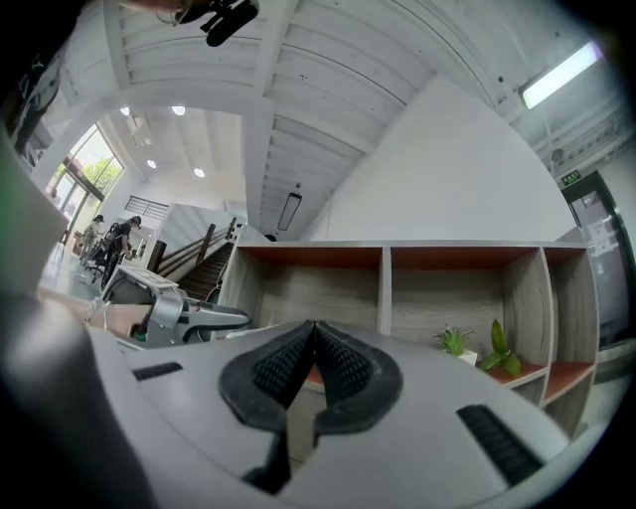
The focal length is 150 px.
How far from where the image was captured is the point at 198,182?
3030mm

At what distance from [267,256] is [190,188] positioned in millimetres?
4665

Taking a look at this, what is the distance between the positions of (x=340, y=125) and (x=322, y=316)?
1.65 metres

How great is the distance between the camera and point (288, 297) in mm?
367

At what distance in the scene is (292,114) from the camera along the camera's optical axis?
1089mm

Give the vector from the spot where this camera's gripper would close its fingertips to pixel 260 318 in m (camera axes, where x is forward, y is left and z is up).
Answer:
(0.258, 0.148, -0.132)

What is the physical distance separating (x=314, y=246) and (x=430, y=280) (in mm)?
257

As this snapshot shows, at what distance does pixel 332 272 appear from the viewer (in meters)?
0.35

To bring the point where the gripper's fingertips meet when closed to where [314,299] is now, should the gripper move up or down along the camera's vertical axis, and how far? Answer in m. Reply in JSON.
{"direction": "down", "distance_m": 0.067}

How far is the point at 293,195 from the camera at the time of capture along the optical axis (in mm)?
1953

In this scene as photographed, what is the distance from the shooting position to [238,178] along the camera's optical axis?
9.782 feet

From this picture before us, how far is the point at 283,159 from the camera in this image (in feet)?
5.85

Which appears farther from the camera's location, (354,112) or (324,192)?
(324,192)

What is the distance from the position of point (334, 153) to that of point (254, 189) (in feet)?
4.52

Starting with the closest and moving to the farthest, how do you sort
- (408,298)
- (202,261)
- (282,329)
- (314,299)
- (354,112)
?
(282,329)
(408,298)
(314,299)
(354,112)
(202,261)

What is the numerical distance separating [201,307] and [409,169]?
119.5cm

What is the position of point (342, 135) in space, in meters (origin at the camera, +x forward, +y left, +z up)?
(1.252, -0.229, 1.112)

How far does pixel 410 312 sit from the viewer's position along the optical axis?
0.868 feet

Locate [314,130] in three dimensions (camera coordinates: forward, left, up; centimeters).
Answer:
(138.2, 4.8, 129.2)

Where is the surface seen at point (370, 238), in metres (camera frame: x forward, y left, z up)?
(1.093, -0.386, 0.085)

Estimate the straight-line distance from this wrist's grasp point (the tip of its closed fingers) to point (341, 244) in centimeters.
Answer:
14.7

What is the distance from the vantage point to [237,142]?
2.13m

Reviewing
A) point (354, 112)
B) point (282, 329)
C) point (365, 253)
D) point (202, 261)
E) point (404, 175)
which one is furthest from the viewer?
point (202, 261)

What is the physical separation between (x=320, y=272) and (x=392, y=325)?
0.20 metres

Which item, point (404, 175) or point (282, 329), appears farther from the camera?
point (404, 175)

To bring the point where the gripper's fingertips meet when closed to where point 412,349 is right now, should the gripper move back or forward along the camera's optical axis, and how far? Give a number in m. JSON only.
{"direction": "back", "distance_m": 0.045}

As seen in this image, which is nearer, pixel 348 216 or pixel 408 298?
pixel 408 298
